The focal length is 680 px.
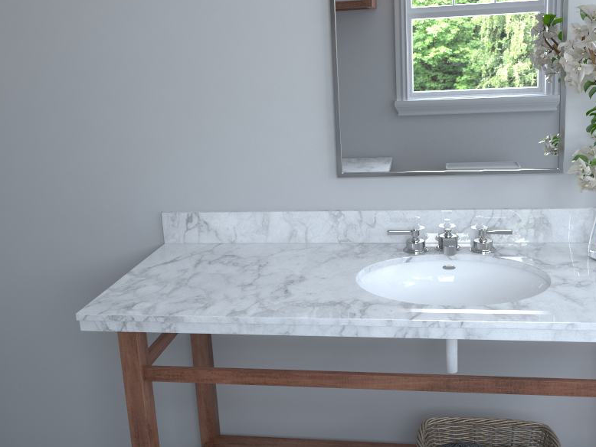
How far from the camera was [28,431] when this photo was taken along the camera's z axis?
271cm

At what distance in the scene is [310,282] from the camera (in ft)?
6.23

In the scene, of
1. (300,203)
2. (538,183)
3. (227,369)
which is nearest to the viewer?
(227,369)

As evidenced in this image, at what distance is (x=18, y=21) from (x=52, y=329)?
1111 mm

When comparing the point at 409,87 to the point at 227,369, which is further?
the point at 409,87

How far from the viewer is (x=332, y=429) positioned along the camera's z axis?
2459 millimetres

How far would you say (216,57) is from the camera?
2.18m

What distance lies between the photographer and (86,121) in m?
2.32

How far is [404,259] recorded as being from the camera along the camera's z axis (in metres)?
2.07

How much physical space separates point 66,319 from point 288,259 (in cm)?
96

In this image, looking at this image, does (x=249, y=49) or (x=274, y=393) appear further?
(x=274, y=393)

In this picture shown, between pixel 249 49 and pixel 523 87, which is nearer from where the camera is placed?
pixel 523 87

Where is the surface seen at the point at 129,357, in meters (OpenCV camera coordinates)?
(-0.45, 0.35, 1.82)

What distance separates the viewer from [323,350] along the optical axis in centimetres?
239

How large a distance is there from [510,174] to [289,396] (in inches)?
43.0

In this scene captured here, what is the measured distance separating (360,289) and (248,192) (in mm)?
631

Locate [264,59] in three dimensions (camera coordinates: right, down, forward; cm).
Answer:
(-11, -52, 215)

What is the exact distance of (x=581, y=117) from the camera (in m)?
2.02

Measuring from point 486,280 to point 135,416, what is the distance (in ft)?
3.54

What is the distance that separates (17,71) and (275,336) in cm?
127

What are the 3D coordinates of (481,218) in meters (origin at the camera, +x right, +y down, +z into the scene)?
(0.58, -0.02, 2.14)

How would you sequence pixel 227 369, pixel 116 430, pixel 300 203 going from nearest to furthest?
pixel 227 369, pixel 300 203, pixel 116 430

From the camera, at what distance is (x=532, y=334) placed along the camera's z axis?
62.0 inches
